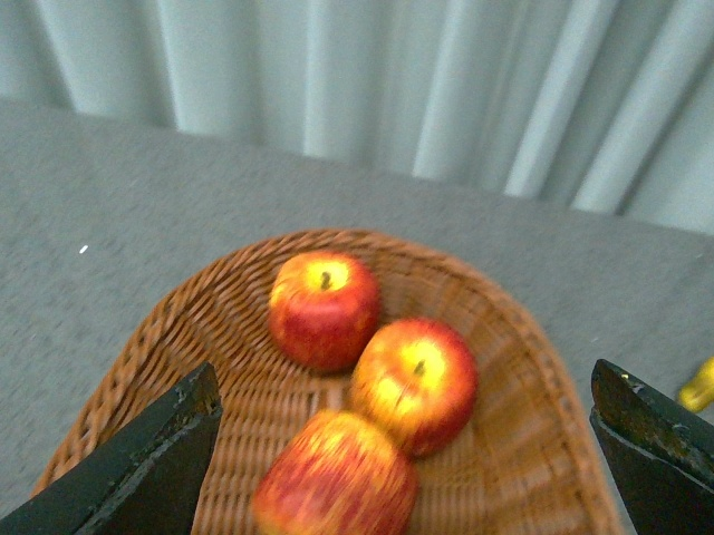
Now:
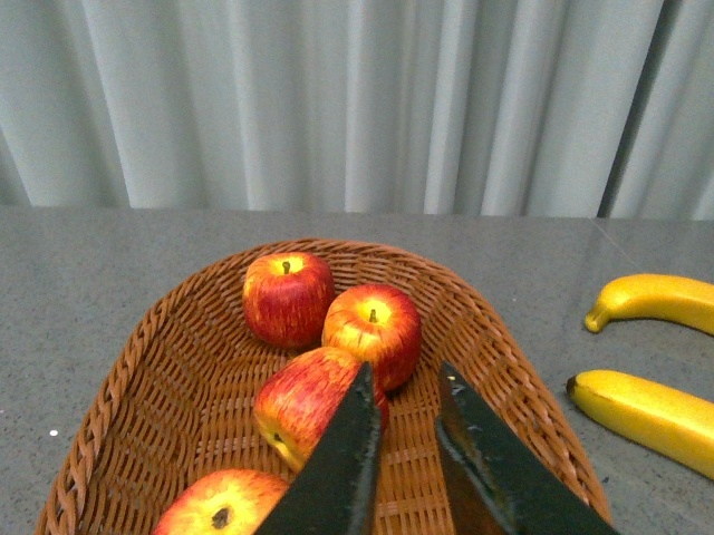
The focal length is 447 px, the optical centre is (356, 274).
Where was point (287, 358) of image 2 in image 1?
[311, 377]
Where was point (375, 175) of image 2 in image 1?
[456, 139]
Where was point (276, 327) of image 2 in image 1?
[301, 351]
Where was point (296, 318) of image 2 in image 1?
[326, 348]
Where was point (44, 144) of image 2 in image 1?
[91, 45]
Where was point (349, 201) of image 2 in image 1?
[419, 164]
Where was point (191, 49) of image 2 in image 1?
out of view
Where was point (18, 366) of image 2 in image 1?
[26, 320]
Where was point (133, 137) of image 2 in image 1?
[186, 52]
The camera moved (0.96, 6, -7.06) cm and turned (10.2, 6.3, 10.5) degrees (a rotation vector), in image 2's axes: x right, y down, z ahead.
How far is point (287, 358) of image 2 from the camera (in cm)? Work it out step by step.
Match in image 1: (311, 377)
Lens distortion: small
Without the rotation = (311, 377) rotated by (-10.2, -6.3, -10.5) degrees = (285, 479)
Disparity in y = 479 − 358 = 121 px
Pixels from centre = 479 − 274 = 205 px
Depth = (focal length × move down − pixels from centre × move ahead) ÷ disparity = (447 × 6 − 205 × (-7.06)) ÷ 121 = (2682 − (-1447.3)) ÷ 121 = 4129.3 ÷ 121 = 34.1 cm
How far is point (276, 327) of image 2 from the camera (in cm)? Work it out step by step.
Match in image 1: (301, 351)
Lens distortion: small
Without the rotation = (301, 351) rotated by (-10.2, -6.3, -10.5) degrees = (270, 453)
Disparity in y = 453 − 327 = 126 px
Pixels from centre = 453 − 274 = 179 px
Depth = (focal length × move down − pixels from centre × move ahead) ÷ disparity = (447 × 6 − 179 × (-7.06)) ÷ 126 = (2682 − (-1263.74)) ÷ 126 = 3945.74 ÷ 126 = 31.3 cm
